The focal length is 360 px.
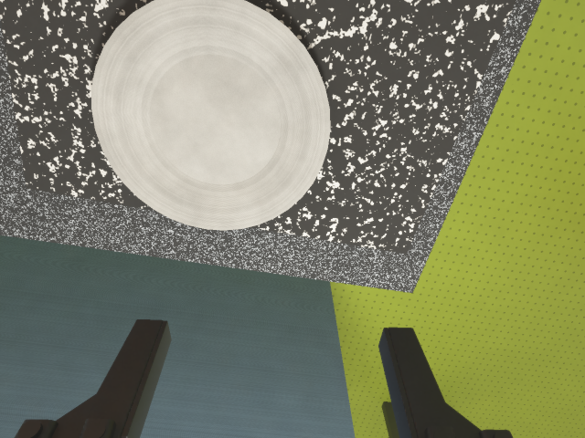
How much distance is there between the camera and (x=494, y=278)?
1.241 metres

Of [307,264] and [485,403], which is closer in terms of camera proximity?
[307,264]

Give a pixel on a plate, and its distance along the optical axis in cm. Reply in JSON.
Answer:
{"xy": [210, 111], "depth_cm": 36.1}

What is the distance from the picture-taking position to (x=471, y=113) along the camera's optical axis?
0.369m

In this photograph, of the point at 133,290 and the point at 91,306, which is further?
the point at 133,290

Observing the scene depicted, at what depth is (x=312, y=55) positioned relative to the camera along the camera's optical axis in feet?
1.120

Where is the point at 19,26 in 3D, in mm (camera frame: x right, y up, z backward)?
(-246, 173, -327)

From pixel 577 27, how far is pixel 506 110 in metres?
0.227

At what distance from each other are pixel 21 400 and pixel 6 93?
1.669 ft

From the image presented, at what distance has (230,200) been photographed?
0.402 m

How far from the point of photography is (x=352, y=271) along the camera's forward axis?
46.4cm

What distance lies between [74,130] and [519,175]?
1121mm

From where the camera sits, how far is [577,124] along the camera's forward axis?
989 millimetres

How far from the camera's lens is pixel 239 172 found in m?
0.393

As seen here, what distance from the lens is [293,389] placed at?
2.306ft

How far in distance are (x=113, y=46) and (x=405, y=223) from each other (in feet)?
1.141

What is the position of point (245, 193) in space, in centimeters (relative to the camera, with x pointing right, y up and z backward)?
(-5.2, 2.8, -40.0)
